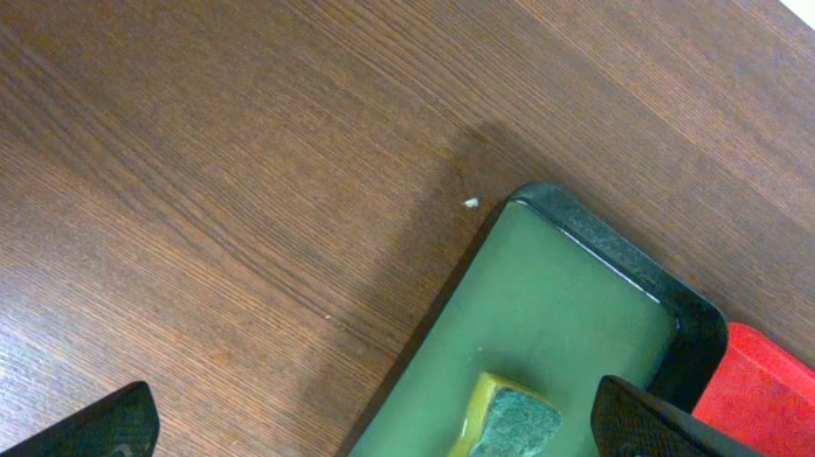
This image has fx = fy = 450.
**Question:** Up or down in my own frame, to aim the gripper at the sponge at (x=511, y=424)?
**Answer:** Down.

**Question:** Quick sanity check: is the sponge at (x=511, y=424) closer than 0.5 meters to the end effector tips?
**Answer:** Yes.

